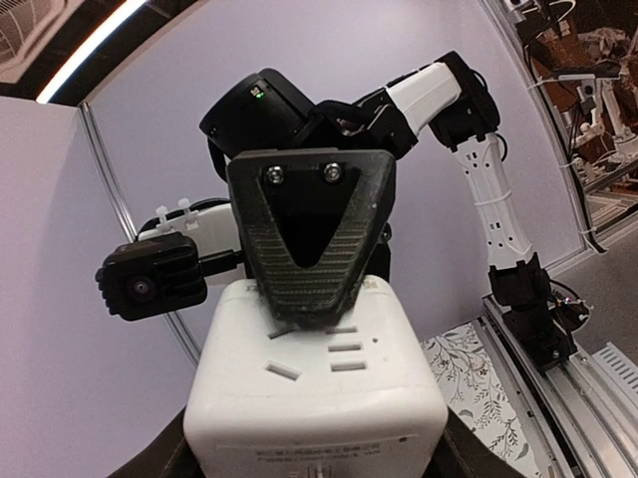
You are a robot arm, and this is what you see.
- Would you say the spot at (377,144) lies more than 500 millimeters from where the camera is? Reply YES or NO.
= NO
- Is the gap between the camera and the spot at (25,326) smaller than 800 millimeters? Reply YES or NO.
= YES
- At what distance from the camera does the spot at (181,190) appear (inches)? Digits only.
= 30.9
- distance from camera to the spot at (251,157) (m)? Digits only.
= 0.128
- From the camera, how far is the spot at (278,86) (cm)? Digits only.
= 22.4
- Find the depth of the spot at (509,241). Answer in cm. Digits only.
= 42.4
